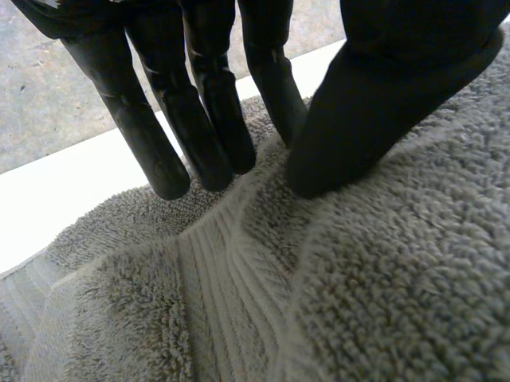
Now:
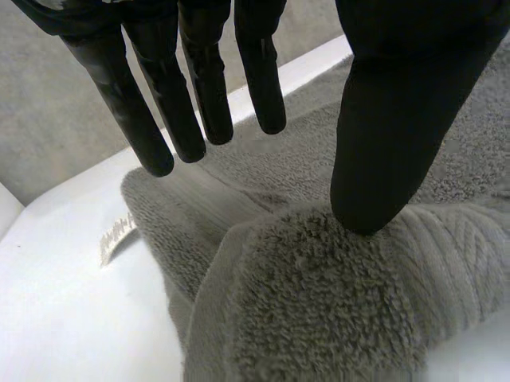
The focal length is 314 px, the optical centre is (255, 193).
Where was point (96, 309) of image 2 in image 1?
out of view
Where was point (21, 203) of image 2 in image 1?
out of view
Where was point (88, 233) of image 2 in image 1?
out of view
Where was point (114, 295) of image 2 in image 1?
out of view
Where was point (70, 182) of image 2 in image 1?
out of view
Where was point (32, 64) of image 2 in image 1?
out of view
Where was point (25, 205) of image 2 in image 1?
out of view
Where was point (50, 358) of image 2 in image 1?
out of view
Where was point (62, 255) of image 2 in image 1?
out of view
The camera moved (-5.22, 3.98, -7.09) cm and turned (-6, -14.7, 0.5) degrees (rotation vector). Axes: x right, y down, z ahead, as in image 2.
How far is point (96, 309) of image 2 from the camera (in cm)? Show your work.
Same point in image 1: out of view, so can't triangulate
Depth by eye ≈ 22.7 cm
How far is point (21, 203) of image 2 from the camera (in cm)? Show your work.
Same point in image 1: out of view, so can't triangulate
Depth by eye ≈ 56.9 cm
